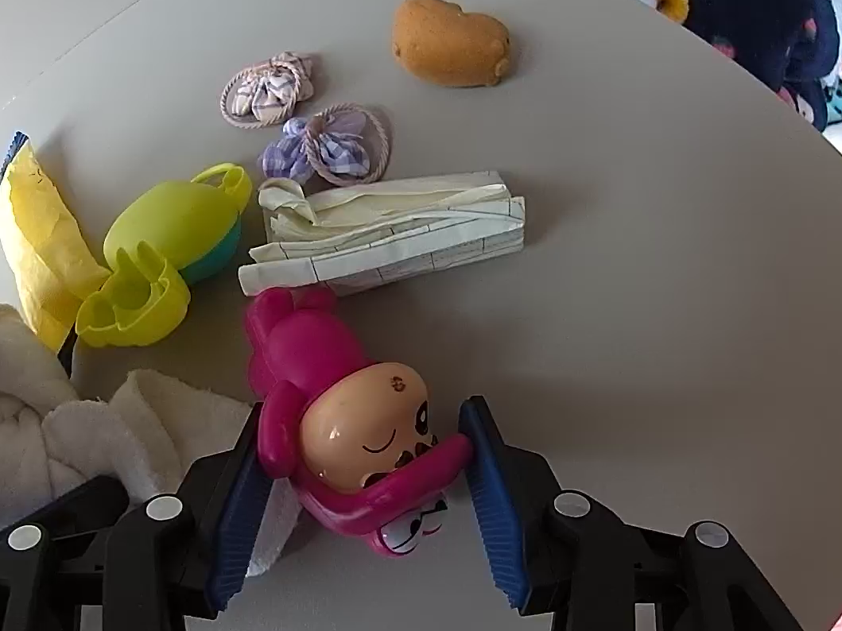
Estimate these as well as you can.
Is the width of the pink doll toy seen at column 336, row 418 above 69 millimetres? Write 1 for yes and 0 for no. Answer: 0
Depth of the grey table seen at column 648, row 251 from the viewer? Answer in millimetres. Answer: 133 millimetres
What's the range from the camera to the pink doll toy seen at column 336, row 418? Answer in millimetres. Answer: 94 millimetres
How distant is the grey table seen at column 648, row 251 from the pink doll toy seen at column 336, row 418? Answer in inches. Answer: 4.2 inches
